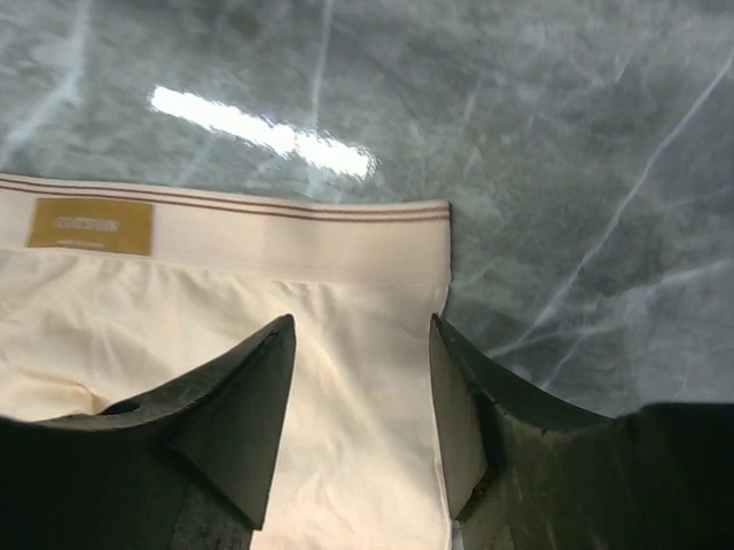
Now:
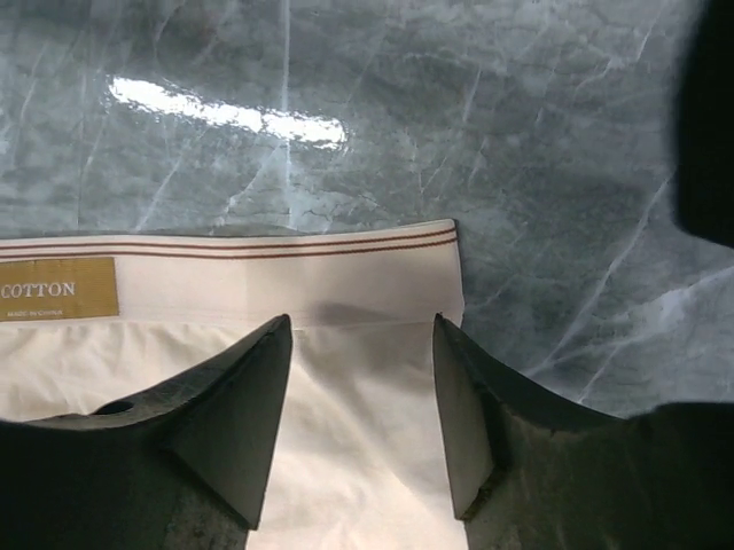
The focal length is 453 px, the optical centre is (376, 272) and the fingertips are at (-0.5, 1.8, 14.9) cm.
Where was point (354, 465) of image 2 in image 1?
[337, 417]
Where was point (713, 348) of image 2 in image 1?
[672, 345]
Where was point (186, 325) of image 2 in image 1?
[206, 271]
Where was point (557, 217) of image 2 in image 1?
[539, 209]
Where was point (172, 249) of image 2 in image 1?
[205, 201]
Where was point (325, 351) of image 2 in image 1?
[323, 306]
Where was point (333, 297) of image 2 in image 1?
[336, 258]
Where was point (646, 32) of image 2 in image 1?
[625, 59]
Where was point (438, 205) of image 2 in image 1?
[437, 189]
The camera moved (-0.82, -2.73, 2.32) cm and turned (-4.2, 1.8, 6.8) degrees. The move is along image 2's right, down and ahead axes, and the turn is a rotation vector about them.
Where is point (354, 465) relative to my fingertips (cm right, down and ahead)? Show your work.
Match in image 1: (337, 417)
Lens distortion: small
With the camera's turn undone = (337, 417) rotated by (4.2, -1.8, -6.8) degrees = (339, 386)
Shift in y = 386 - 465 = -79 px
Pixels from centre = 386 - 272 = 114 px
Depth = (focal length * move down - pixels from centre * move ahead) / shift = (453 * (-2.73) - 114 * 2.32) / (-79) = (-1236.69 - 264.48) / (-79) = -1501.17 / (-79) = 19.0 cm
Right of the camera = (x - centre x) * depth / focal length = (354 - 376) * 19.0 / 453 = -0.9 cm
Down from the camera = (y - centre y) * depth / focal length = (465 - 272) * 19.0 / 453 = 8.1 cm
From the fingertips = (right, down, depth) - fingertips = (-0.9, 8.1, 19.0) - (-0.5, 1.8, 14.9) = (-0.4, 6.3, 4.1) cm
Would closing now pinch that exact spot? no
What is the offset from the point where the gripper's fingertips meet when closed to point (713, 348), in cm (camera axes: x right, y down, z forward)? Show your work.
Match in image 1: (672, 345)
Lens distortion: small
With the camera's turn undone = (672, 345) rotated by (4.2, -1.8, -6.8) degrees = (655, 277)
Shift in y = 277 - 348 = -71 px
Pixels from centre = 277 - 272 = 5 px
Depth = (focal length * move down - pixels from centre * move ahead) / shift = (453 * (-2.73) - 5 * 2.32) / (-71) = (-1236.69 - 11.6) / (-71) = -1248.29 / (-71) = 17.6 cm
Right of the camera ≈ 13.3 cm
Down from the camera ≈ 3.0 cm
From the fingertips = (right, down, depth) - fingertips = (13.3, 3.0, 17.6) - (-0.5, 1.8, 14.9) = (13.8, 1.2, 2.7) cm
Would closing now pinch that exact spot? no
